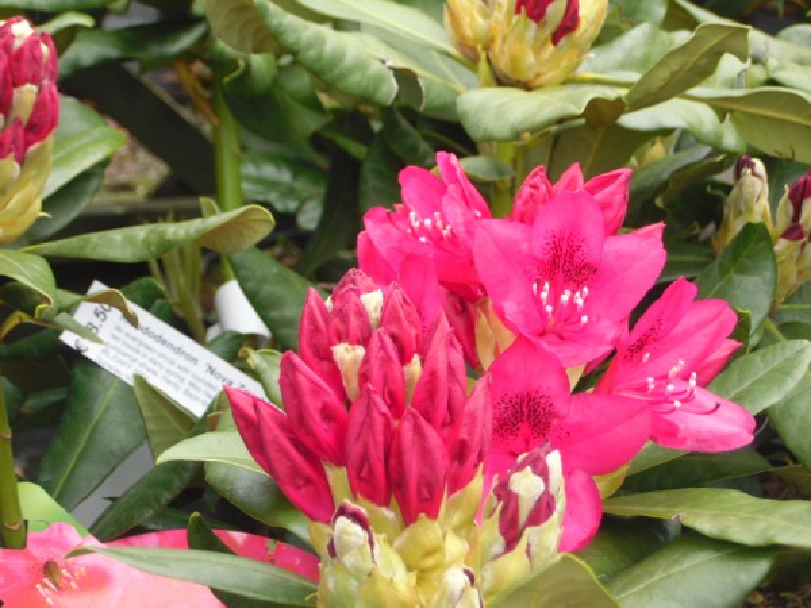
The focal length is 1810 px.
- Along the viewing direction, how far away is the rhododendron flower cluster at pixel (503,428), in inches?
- That's 19.5 inches.
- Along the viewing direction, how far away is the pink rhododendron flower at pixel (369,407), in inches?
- That's 17.8 inches.
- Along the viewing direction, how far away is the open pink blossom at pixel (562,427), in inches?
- That's 19.5 inches.
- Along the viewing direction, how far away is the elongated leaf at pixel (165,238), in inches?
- That's 25.1 inches.
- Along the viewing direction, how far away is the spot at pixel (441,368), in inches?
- That's 18.1 inches.
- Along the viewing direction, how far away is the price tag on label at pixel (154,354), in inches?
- That's 27.3 inches.
